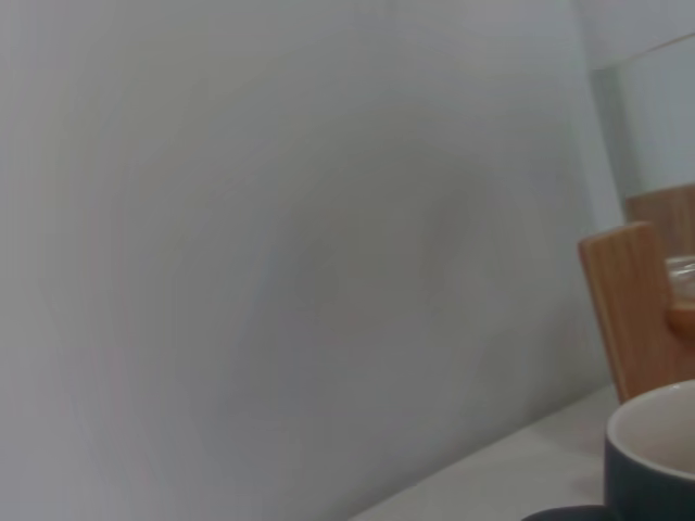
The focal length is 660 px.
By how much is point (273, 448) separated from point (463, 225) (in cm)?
20.4

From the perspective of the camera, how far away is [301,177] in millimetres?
412

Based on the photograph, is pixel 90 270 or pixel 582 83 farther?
pixel 582 83

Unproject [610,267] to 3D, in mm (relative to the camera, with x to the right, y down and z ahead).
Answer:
(126, 2, 311)

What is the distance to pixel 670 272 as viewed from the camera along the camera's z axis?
1.154ft

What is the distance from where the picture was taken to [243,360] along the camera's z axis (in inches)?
15.76

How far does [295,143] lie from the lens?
1.341ft

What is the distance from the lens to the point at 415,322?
46.2cm

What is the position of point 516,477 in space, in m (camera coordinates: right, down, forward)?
(0.114, 0.138, 0.431)

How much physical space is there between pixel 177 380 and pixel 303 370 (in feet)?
0.265

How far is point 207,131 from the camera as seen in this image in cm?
38.0

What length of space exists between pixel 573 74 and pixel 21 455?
1.520ft

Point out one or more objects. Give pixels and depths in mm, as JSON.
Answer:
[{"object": "leg", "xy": [630, 309], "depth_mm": 312}]

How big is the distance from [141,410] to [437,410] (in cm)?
20.8

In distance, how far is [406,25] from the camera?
450mm

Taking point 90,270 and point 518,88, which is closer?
point 90,270

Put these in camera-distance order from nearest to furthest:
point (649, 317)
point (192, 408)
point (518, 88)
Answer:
point (649, 317) < point (192, 408) < point (518, 88)

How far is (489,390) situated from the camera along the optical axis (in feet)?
1.622
